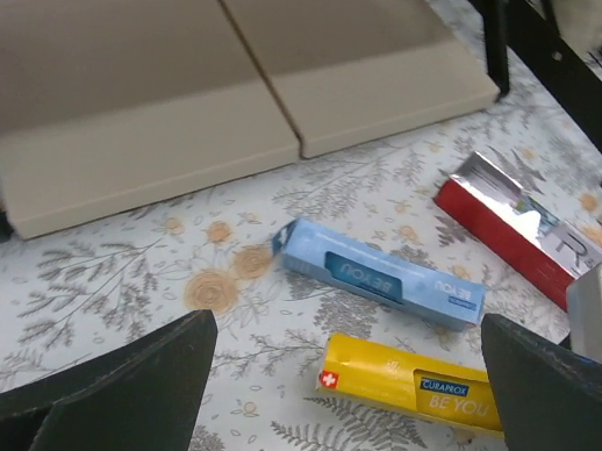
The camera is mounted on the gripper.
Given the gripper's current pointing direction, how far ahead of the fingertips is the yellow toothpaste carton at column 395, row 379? 48 mm
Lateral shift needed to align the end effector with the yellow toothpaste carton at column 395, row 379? right by 29 mm
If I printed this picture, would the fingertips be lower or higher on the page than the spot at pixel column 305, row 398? higher
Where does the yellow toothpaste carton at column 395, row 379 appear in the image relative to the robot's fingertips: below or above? below
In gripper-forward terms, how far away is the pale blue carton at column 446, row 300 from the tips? 122 mm
